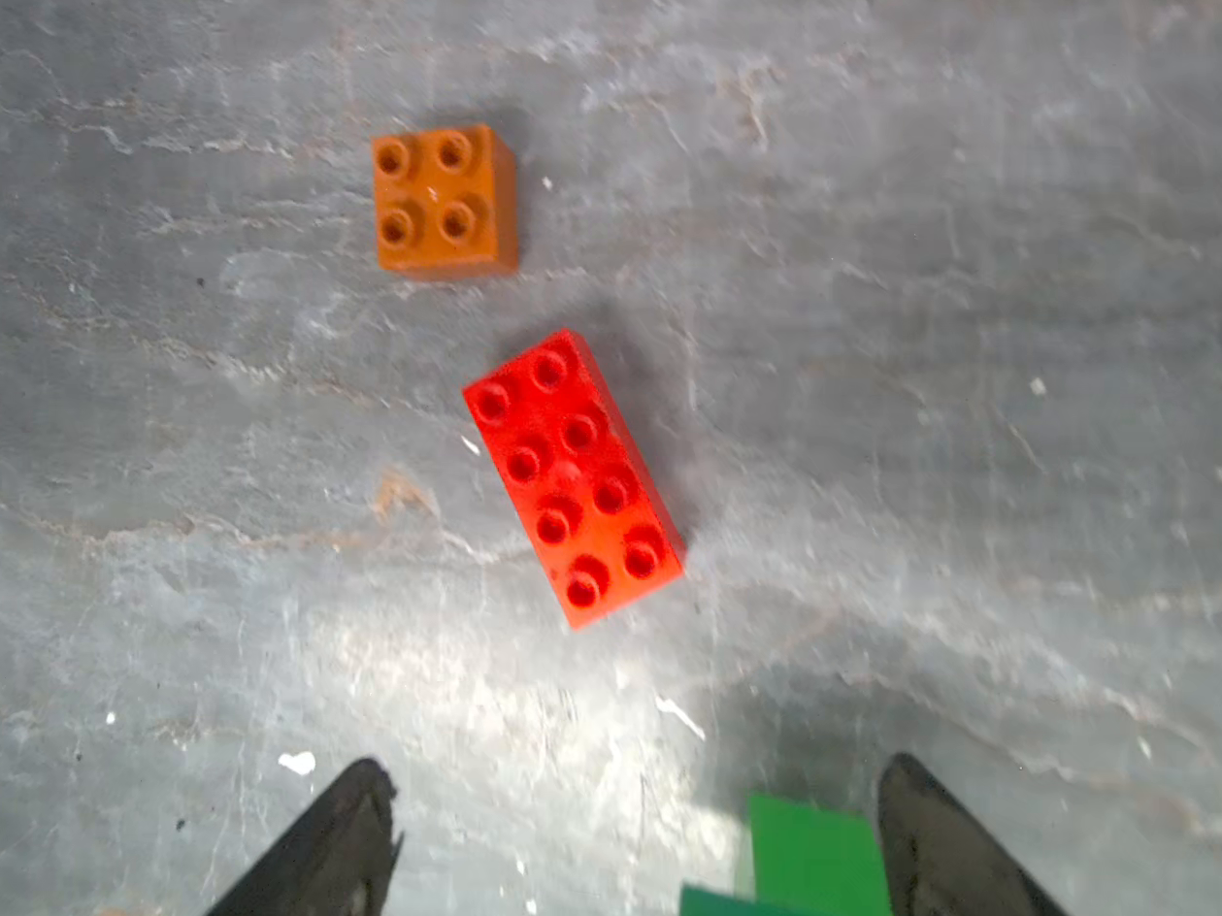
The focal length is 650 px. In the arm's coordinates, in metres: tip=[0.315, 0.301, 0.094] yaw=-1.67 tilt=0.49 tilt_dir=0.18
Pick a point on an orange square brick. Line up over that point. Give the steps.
Orange square brick: at (444, 172)
Going straight down, the gripper lands at: (683, 615)
Offset right in the picture: about -0.059 m
Offset up in the picture: about 0.108 m
Picture right, in the arm's axes = (cos(yaw), sin(yaw)) = (cos(-1.67), sin(-1.67)) = (-0.099, -0.995)
Picture up, in the arm's axes = (-sin(yaw), cos(yaw)) = (0.995, -0.099)
Move = offset right * picture right + offset up * picture up = -0.059 * (-0.099, -0.995) + 0.108 * (0.995, -0.099) = (0.113, 0.048) m
Target = tip + move = (0.315, 0.301) + (0.113, 0.048) = (0.428, 0.349) m
Length of the move = sqrt(0.113^2 + 0.048^2) = 0.123 m
Lined up before moving (within 0.02 m)? 0.123 >= 0.02, so no
